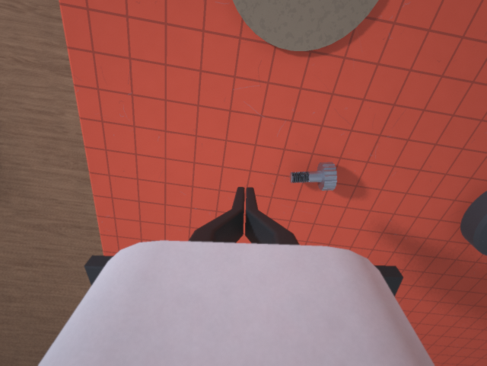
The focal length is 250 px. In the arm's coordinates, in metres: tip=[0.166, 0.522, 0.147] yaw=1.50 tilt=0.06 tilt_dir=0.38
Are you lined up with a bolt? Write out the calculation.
Bolt: pixel (319, 176)
Where the gripper would land: (244, 146)
Gap right in the image ≈ 0.063 m
Gap up in the image ≈ -0.019 m
Image right, in the arm's axes = (cos(yaw), sin(yaw)) = (cos(1.50), sin(1.50)) = (0.071, 0.997)
Image up, in the arm's axes = (-sin(yaw), cos(yaw)) = (-0.997, 0.071)
Move = gap right × image right + gap up × image up = 0.063 × (0.071, 0.997) + (-0.019) × (-0.997, 0.071) = (0.023, 0.061) m
Target = tip + move = (0.166, 0.522) + (0.023, 0.061) = (0.189, 0.583) m
Length of the move = √(0.023² + 0.061²) = 0.065 m
Lined up (within 0.02 m)? 0.065 ≥ 0.02, so no
